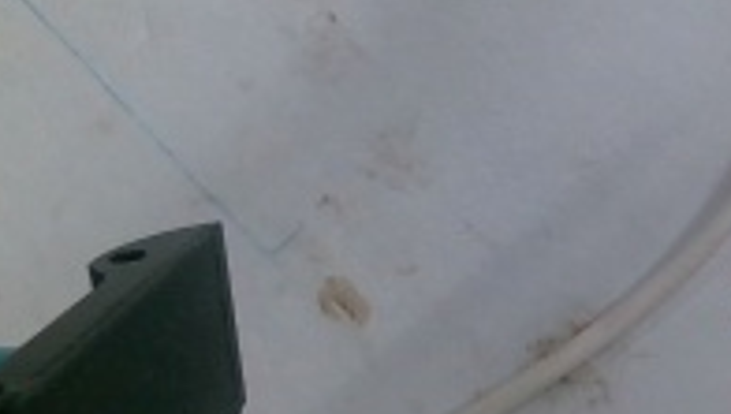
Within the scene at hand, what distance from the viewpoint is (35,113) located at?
0.25 meters

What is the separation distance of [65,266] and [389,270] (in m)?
0.09

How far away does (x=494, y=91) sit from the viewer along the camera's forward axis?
8.75 inches

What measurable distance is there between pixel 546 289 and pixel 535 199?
0.081ft

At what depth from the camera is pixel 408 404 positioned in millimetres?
219

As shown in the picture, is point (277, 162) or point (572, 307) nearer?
point (572, 307)

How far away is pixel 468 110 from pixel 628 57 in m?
0.05

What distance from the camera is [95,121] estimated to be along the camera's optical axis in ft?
0.81

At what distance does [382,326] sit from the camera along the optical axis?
22.3 cm

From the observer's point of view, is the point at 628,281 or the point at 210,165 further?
the point at 210,165

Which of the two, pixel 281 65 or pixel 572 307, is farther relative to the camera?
pixel 281 65

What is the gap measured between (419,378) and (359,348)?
0.02 metres

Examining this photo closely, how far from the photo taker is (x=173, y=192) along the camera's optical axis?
23.9 centimetres

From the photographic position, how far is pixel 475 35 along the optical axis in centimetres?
22.5

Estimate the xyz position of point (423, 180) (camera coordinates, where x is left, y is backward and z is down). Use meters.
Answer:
(-0.017, -0.224, -0.007)

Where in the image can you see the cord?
(602, 330)

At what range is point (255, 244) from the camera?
23.3 cm

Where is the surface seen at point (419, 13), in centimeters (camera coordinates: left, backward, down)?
(-1.6, -22.9, -5.4)
